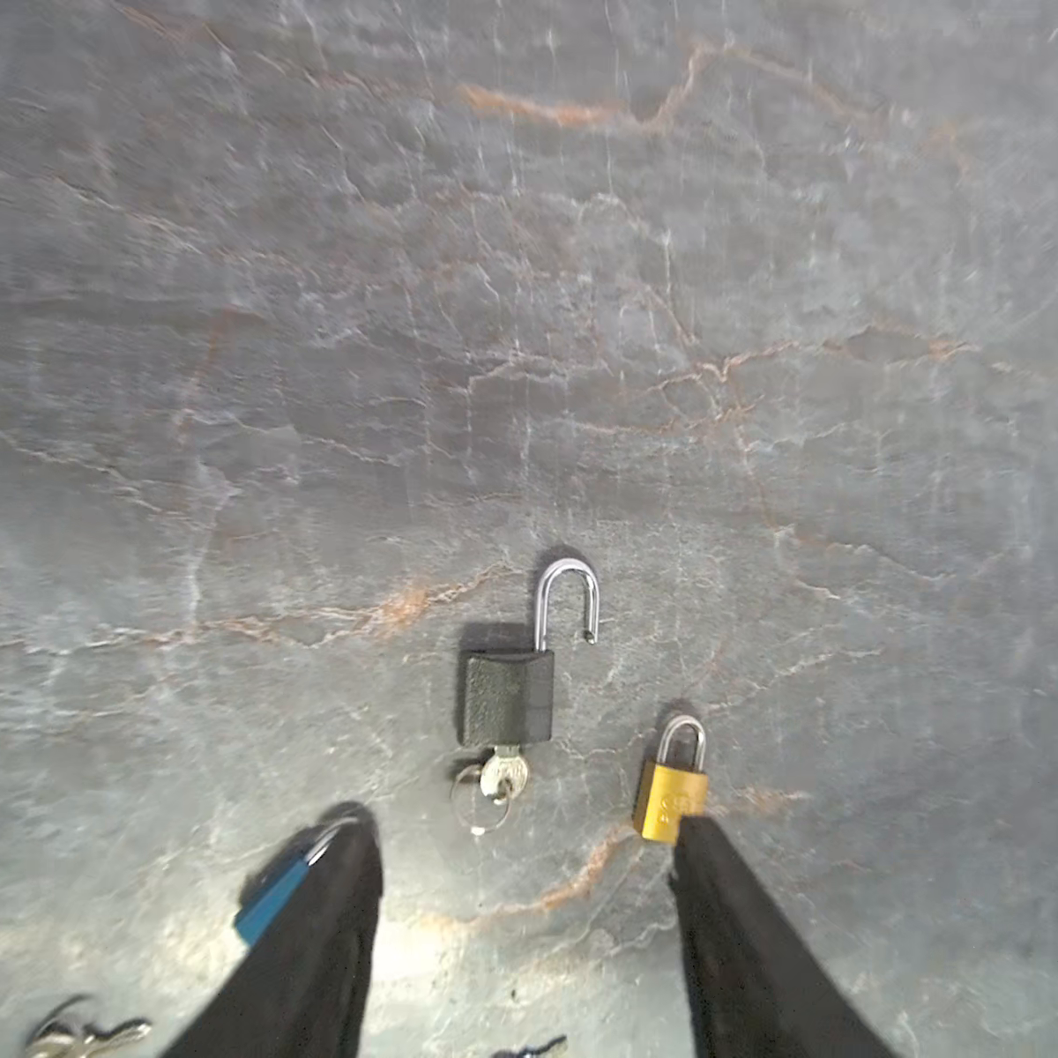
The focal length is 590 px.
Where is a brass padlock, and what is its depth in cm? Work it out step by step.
Pixel: (673, 791)
Endpoints: (643, 772), (707, 785)
Size in the image = sqrt((707 - 643)^2 + (785 - 772)^2) = 65 px
Physical size ≈ 2.5 cm
Distance from the camera = focal length * physical size / size in the image = 590 * 2.5 / 65 = 22.7 cm
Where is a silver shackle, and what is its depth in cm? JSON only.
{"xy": [561, 567], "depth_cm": 21.0}
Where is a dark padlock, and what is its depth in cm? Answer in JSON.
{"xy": [508, 677], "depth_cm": 19.5}
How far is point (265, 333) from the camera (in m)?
0.186
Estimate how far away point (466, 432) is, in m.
0.206
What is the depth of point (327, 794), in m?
0.189
